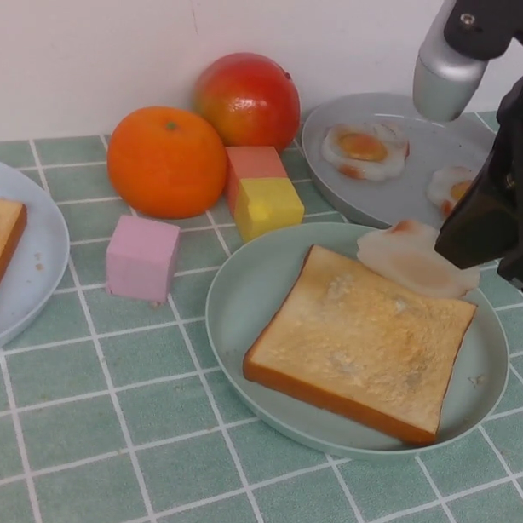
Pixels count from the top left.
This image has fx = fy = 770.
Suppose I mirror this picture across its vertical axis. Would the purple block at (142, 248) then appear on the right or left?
right
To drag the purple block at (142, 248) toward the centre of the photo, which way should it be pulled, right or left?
right
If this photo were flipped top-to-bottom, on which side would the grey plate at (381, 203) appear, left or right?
right
